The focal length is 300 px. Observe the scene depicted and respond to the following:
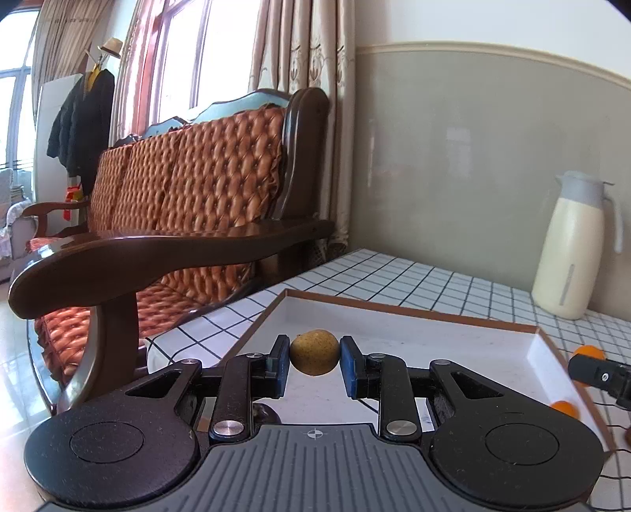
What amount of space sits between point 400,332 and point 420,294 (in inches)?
6.90

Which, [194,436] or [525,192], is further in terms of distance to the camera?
[525,192]

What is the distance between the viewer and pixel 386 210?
28.17 inches

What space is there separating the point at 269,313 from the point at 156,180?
2.913 feet

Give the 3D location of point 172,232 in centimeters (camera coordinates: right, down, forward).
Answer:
(-22.1, -6.1, 41.6)

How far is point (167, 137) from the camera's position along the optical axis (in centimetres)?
91.1

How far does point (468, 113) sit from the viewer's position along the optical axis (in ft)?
1.758

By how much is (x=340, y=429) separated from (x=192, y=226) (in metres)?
0.800

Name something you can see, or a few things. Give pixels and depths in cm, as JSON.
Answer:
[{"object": "tray", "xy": [410, 310], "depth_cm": 32.6}, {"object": "small brownish-yellow fruit", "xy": [314, 351], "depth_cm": 13.1}, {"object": "wooden sofa", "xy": [189, 184], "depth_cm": 79.3}]

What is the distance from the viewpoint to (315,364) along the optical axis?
5.14 inches

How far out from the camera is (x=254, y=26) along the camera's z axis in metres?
0.694

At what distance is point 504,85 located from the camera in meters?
0.462

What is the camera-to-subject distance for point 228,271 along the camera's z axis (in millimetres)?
672

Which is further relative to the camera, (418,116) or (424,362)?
(418,116)

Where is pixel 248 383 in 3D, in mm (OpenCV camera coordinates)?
(-20, 33, 82)

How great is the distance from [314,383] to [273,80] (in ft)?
2.578

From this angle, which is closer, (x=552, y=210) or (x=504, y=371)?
(x=504, y=371)

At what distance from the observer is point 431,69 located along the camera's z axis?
548 millimetres
